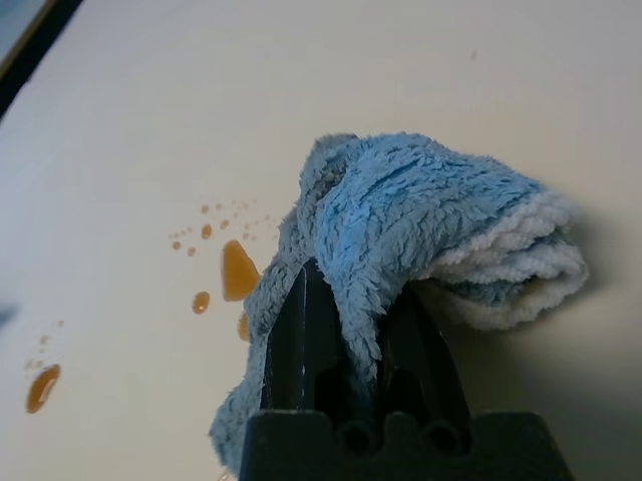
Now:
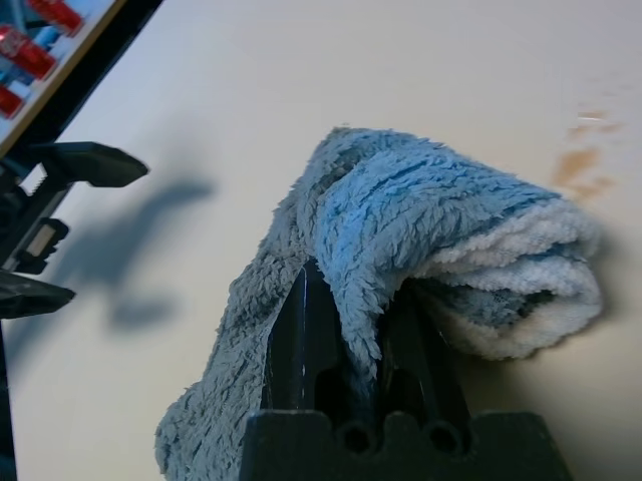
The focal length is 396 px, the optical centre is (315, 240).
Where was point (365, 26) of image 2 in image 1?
[115, 204]
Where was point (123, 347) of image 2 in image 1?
out of view
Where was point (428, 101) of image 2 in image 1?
[139, 251]
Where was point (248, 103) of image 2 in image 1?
[51, 263]
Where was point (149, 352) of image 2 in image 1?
out of view
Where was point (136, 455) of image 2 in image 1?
out of view
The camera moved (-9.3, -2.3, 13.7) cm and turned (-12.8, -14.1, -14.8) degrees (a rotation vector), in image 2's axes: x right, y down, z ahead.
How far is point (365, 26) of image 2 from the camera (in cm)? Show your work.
Same point in image 1: (115, 204)
Lens distortion: small
Without the rotation = (115, 204) rotated by (12.8, 14.1, 14.8) degrees = (244, 82)
Shift in x = 244 - 365 = -121 px
Pixels from centre = 244 - 315 = -71 px
Depth = (focal length * move right - pixels from centre * move ahead) / shift = (396 * (-9.3) - (-71) * 13.7) / (-121) = (-3682.8 - (-972.7)) / (-121) = -2710.1 / (-121) = 22.4 cm
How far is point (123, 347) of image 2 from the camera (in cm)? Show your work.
Same point in image 1: out of view, so can't triangulate
Estimated depth ≈ 22.9 cm
